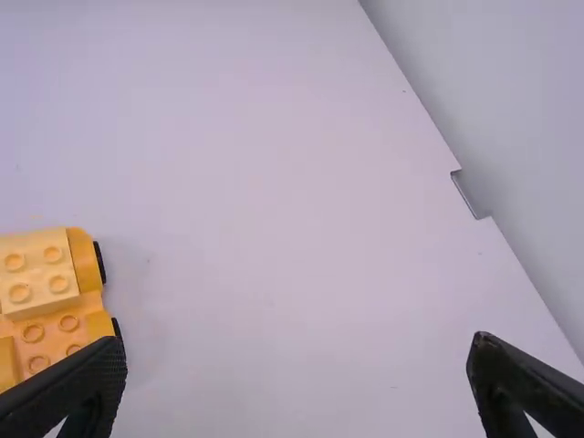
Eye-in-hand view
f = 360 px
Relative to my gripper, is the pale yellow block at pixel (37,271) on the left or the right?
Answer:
Left
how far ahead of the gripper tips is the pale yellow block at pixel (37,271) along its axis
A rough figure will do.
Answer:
8 cm
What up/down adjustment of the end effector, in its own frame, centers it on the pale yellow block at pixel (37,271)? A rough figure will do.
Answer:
3 cm down
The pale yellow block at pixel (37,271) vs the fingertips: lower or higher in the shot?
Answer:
Higher
